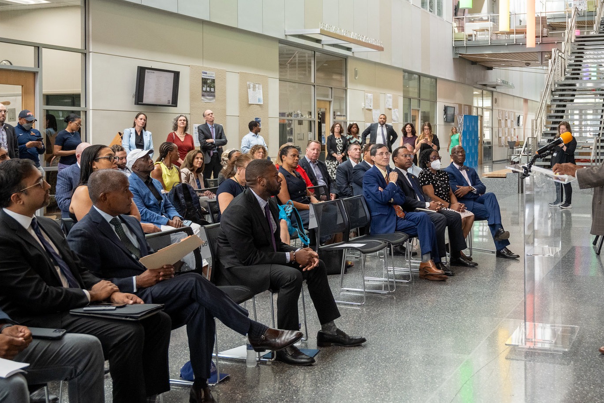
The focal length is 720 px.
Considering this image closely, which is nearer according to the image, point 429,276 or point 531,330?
point 531,330

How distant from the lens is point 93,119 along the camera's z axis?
1196 centimetres

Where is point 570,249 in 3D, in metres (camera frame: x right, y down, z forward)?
(3.59, 0.64, 9.40)

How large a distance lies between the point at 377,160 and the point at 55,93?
593 cm

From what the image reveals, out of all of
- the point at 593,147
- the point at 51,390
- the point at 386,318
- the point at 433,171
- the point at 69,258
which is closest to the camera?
the point at 69,258

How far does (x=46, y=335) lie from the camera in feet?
10.1

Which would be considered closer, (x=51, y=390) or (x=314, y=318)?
(x=51, y=390)

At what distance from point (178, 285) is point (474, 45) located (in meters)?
26.4

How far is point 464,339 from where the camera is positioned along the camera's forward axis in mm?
5191

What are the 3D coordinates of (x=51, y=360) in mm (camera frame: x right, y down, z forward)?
(-1031, 655, 3053)

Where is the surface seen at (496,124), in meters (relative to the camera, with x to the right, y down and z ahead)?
(9.78, -3.90, 35.84)

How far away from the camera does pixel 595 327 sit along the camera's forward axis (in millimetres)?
5422

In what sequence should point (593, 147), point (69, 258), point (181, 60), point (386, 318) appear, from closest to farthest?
1. point (69, 258)
2. point (386, 318)
3. point (181, 60)
4. point (593, 147)

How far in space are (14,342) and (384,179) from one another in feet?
17.7

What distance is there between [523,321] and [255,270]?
2.26 m

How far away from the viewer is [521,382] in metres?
4.22

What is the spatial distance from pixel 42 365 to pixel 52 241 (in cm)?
77

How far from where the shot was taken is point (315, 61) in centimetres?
1905

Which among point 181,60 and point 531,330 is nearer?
point 531,330

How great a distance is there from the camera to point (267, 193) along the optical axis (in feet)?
16.5

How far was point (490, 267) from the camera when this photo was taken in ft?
27.0

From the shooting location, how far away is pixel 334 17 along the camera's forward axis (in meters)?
19.4

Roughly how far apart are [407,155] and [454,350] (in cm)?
387
